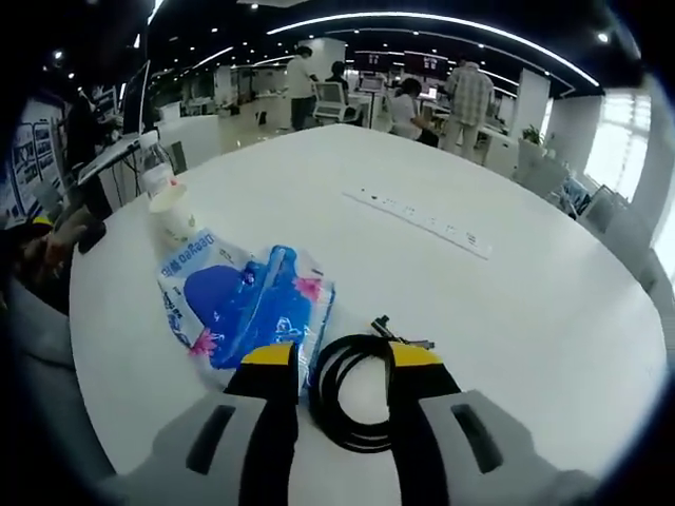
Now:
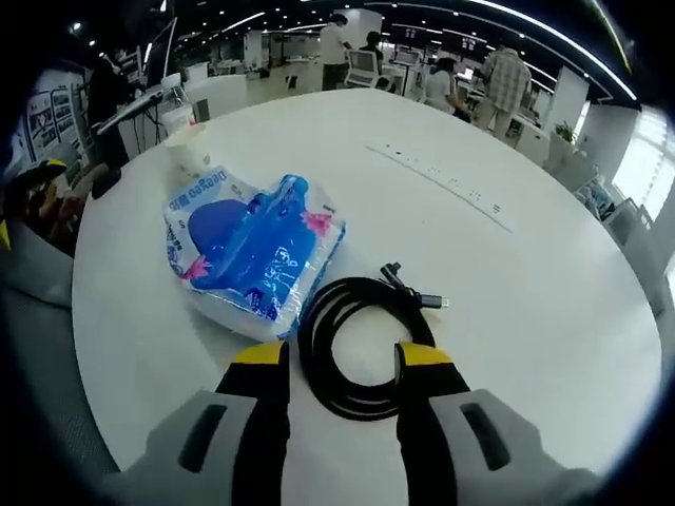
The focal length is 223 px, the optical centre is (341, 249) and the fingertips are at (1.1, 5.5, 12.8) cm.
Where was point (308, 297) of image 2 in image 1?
[312, 361]
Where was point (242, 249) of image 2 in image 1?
[249, 326]
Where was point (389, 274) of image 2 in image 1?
[380, 327]
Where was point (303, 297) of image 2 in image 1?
[308, 361]
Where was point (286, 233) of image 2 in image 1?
[282, 302]
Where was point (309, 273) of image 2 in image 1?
[310, 338]
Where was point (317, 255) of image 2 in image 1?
[314, 320]
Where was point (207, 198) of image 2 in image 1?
[198, 264]
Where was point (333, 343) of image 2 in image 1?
[337, 393]
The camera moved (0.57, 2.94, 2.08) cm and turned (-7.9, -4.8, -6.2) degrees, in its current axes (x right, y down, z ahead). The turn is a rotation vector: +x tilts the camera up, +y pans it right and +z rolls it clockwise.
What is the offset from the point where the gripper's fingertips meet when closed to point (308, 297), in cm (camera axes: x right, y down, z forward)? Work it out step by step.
Same point in image 1: (312, 361)
Lens distortion: too large to triangulate
Estimated depth ≈ 15.6 cm
Right of the camera = (x - centre x) * depth / focal length = (308 - 341) * 15.6 / 223 = -2.3 cm
Down from the camera = (y - centre y) * depth / focal length = (297 - 249) * 15.6 / 223 = 3.4 cm
Offset = (right, down, depth) - fingertips = (-2.3, 3.4, 15.6) - (1.1, 5.5, 12.8) = (-3.4, -2.1, 2.8) cm
Is that point where the fingertips would close? no
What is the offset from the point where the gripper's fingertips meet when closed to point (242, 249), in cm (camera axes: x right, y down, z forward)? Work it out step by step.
Same point in image 1: (249, 326)
Lens distortion: too large to triangulate
Estimated depth ≈ 14.0 cm
Right of the camera ≈ -6.7 cm
Down from the camera ≈ 0.0 cm
Offset = (right, down, depth) - fingertips = (-6.7, 0.0, 14.0) - (1.1, 5.5, 12.8) = (-7.8, -5.5, 1.2) cm
Is that point where the fingertips would close? no
